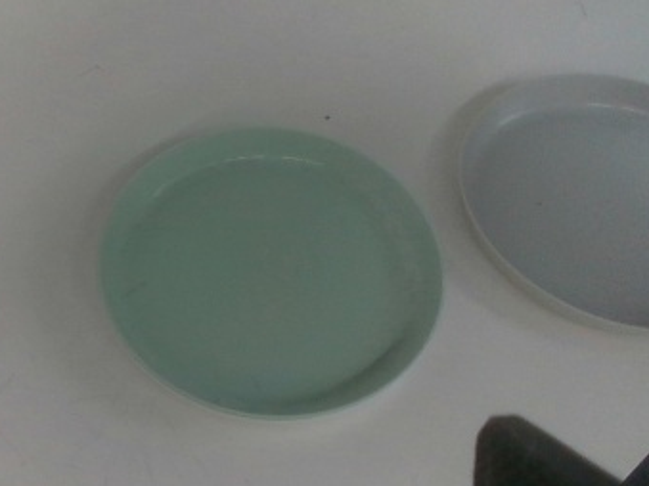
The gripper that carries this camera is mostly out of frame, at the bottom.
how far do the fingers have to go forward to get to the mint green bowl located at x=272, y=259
0.339m.
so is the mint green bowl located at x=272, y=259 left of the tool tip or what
Nope.
